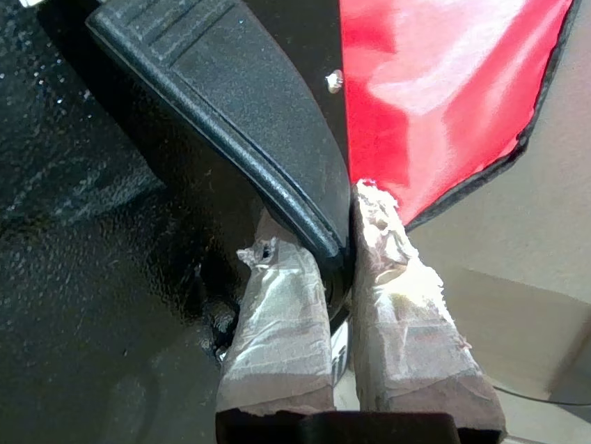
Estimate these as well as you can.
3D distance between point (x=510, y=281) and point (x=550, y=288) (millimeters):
37
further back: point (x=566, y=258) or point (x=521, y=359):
point (x=521, y=359)
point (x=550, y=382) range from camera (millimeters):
513
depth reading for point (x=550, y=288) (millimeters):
428
